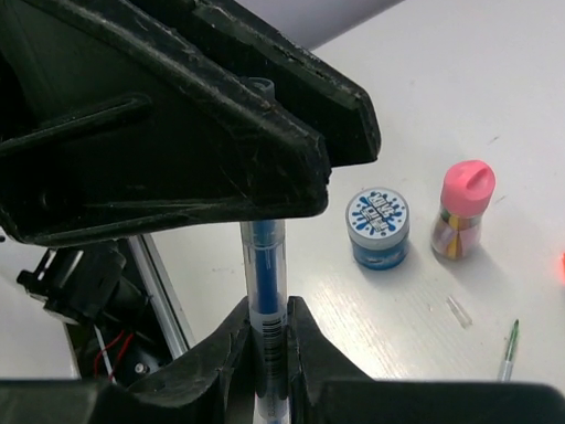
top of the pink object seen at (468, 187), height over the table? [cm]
13.1 cm

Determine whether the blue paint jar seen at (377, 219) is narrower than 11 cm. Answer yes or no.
yes

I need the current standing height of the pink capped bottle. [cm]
13.0 cm

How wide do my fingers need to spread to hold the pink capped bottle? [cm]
3.8 cm

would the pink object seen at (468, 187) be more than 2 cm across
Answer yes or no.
yes

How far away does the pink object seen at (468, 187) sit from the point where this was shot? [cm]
36.1 cm

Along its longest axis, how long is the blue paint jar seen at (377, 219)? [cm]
8.8 cm

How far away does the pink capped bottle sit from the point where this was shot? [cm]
36.1 cm

